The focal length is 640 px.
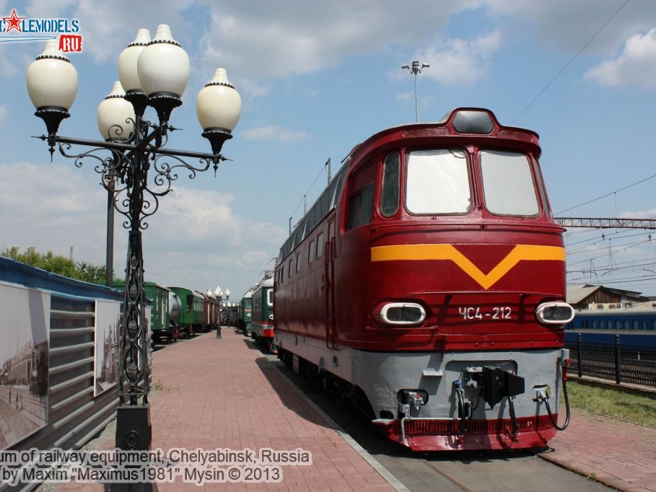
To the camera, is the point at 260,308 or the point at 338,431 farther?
the point at 260,308

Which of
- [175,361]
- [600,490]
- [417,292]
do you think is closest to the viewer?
[600,490]

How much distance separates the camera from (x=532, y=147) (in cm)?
797

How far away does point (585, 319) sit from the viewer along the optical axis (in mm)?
29944

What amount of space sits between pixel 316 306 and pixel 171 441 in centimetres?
346

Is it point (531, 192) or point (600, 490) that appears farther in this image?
point (531, 192)

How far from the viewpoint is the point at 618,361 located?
1341cm

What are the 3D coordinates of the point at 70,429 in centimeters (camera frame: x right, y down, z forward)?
(-293, 209, 726)

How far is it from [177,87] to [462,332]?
3.97m

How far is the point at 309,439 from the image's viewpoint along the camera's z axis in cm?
848

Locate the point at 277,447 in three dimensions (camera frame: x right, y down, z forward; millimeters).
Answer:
(-629, 2511, 7959)

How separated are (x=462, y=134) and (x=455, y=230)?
125 cm

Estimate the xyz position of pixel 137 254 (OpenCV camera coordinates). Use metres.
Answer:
(-1.78, 0.08, 5.96)

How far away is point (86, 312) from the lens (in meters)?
8.14

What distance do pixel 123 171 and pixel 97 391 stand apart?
3745 mm

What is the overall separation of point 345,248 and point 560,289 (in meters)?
2.67

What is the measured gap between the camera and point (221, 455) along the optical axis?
7520 mm

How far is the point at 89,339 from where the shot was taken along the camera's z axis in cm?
845

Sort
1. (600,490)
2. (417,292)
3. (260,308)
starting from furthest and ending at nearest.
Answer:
(260,308) > (417,292) > (600,490)

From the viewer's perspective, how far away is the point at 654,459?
7144 millimetres

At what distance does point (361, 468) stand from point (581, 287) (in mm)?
47967

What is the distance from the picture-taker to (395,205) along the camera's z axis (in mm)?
7484

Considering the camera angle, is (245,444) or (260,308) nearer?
(245,444)
